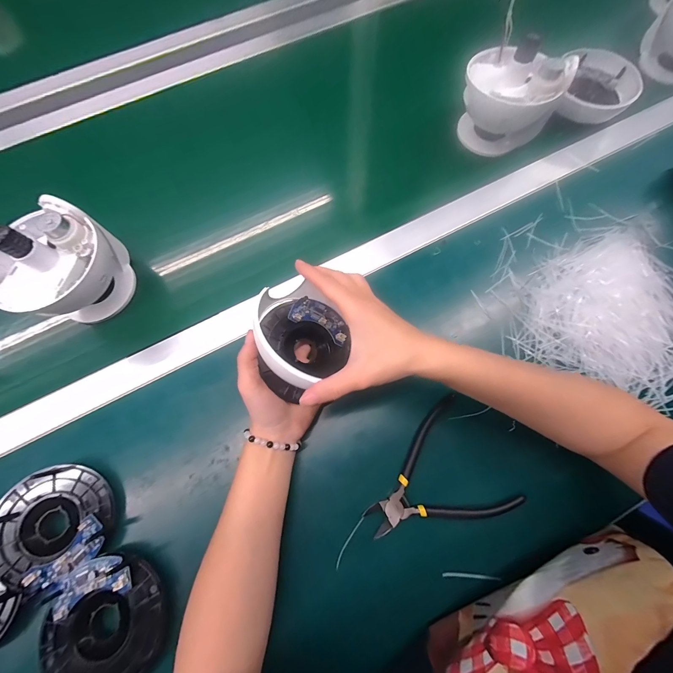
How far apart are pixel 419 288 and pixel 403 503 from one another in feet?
0.793

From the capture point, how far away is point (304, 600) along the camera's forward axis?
0.265 meters

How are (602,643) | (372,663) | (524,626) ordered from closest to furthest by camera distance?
1. (602,643)
2. (524,626)
3. (372,663)

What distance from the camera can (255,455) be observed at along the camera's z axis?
0.266m

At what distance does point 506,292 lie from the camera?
0.364m

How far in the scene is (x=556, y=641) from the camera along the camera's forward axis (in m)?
0.184

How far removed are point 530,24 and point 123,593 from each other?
1390 mm

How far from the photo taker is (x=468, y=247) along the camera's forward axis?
382mm

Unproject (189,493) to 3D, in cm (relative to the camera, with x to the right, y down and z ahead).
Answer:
(-15.0, 16.0, 30.0)

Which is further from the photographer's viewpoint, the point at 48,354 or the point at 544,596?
the point at 48,354

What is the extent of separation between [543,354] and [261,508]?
33.7 cm

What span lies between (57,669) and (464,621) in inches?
13.56

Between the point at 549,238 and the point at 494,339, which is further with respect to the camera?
the point at 549,238

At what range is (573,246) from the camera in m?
0.378

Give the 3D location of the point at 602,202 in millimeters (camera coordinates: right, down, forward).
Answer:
(360, -181, 398)

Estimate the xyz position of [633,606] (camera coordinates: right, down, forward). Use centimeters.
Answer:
(16.7, 15.2, 16.5)

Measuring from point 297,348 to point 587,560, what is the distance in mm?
289

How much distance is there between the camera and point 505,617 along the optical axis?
0.206 m

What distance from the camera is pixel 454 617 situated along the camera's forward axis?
0.252 meters

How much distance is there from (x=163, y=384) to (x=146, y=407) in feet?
0.101

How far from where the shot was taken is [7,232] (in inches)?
10.62

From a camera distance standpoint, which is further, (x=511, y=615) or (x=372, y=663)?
(x=372, y=663)

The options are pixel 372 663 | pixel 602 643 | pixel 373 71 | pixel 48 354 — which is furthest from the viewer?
pixel 373 71
